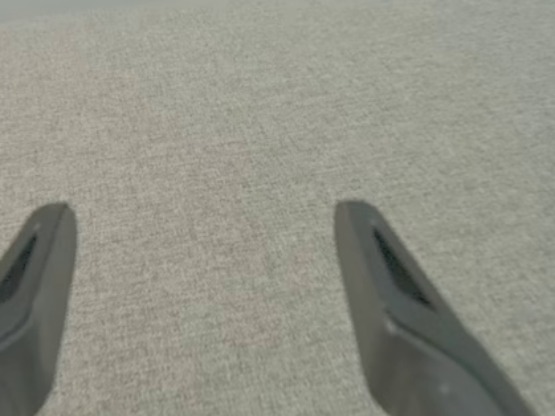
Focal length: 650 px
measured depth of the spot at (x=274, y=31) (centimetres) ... 31.7
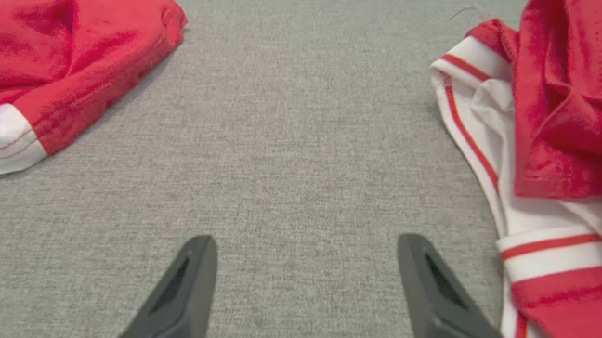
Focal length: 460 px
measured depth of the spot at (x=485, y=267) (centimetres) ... 15.5
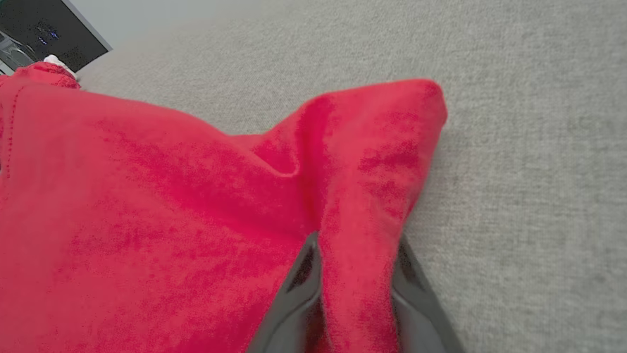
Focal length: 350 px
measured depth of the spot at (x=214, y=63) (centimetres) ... 25.6
